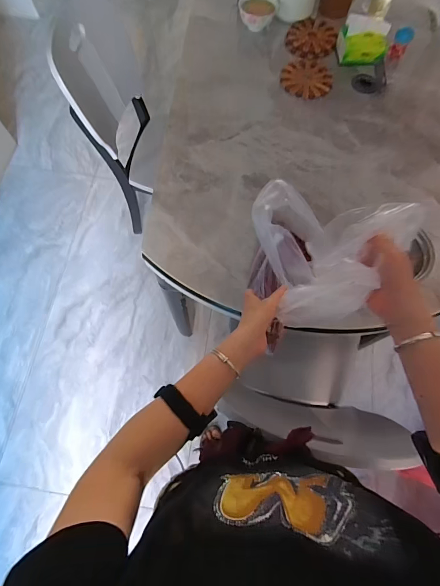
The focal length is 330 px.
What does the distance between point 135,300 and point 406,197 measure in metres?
1.122

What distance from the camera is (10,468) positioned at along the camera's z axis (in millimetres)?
1277

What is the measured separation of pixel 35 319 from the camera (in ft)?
4.793

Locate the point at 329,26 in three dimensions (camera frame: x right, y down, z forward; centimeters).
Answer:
(35.6, -86.5, 106.2)

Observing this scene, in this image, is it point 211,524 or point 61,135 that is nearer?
point 211,524

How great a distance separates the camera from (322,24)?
1.058 m

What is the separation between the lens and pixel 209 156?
0.903 meters

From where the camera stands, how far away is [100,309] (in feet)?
4.867

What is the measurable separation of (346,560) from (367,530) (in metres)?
0.035

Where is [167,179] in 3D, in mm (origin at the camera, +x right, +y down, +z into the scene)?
(-138, -302, 868)

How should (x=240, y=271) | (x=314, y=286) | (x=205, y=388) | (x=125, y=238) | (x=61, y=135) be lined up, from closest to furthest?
(x=205, y=388) → (x=314, y=286) → (x=240, y=271) → (x=125, y=238) → (x=61, y=135)

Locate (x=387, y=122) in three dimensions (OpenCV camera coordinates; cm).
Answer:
(47.4, -48.0, 92.3)

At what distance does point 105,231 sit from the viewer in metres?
1.649

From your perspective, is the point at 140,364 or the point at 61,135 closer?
the point at 140,364

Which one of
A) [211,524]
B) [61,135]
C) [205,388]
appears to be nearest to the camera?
[211,524]

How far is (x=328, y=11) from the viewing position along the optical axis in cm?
108.6

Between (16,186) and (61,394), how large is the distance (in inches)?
42.97

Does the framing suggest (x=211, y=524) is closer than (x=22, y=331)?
Yes

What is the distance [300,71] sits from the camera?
3.252ft

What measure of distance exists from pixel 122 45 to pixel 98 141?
15.45 inches

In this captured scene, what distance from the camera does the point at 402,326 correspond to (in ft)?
1.312

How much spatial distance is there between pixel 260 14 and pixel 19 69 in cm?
168.4

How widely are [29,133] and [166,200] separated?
4.869 feet
